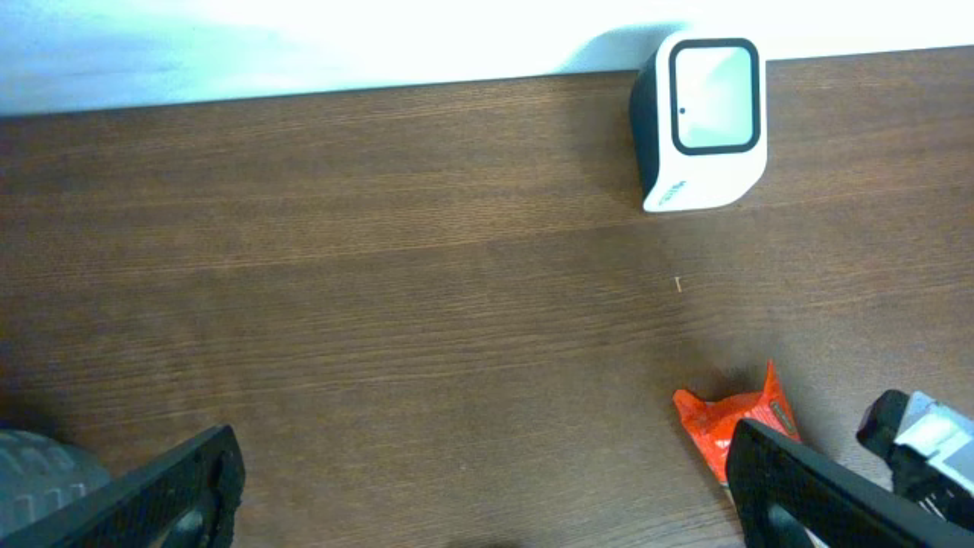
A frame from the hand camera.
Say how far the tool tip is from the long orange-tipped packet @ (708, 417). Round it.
33cm
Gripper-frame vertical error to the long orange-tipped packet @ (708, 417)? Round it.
down 19cm
